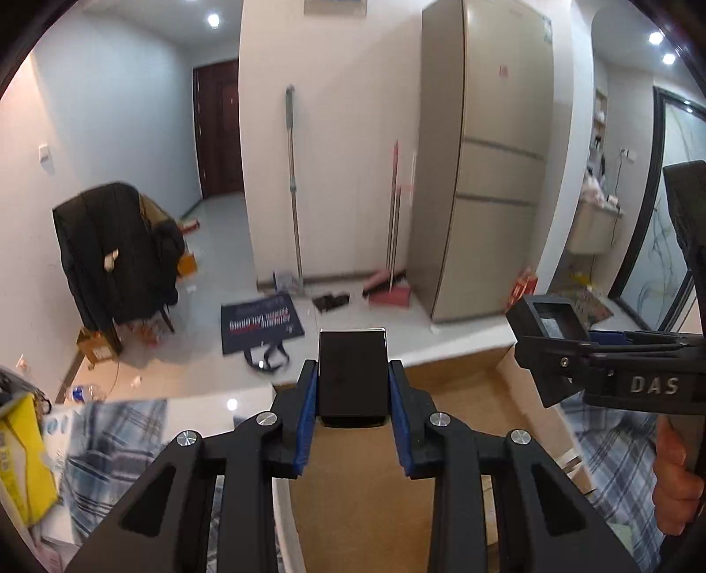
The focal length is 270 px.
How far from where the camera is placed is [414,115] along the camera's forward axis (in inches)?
46.84

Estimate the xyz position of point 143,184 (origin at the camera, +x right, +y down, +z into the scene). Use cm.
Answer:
(-201.2, -108.9, 185.3)

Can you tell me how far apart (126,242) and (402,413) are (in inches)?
48.80

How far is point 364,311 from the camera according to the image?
4.959 feet

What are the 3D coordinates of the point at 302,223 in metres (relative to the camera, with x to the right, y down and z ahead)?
(-0.276, -0.411, 1.448)

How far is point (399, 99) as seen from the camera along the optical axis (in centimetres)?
112.9

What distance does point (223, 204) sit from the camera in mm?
3243

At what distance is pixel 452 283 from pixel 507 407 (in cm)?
113.4

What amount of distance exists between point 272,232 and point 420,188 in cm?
85.3

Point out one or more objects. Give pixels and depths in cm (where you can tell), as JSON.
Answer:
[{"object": "open cardboard box", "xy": [463, 405], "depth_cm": 23.0}, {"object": "glossy black rectangular block", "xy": [352, 397], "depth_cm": 10.3}, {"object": "yellow packet", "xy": [22, 463]}, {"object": "black jacket", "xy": [140, 253], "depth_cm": 87.3}, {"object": "fridge", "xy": [485, 176], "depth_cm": 97.1}, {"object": "dark mat", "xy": [260, 324], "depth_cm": 139.4}]

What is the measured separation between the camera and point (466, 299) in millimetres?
1374

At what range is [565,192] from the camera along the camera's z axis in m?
1.128

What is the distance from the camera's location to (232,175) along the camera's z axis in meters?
3.406

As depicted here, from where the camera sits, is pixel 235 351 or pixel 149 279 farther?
pixel 235 351

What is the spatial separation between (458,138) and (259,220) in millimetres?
1085

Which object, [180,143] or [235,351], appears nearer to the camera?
[235,351]

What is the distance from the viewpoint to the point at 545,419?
0.618 feet

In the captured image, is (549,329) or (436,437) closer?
(436,437)
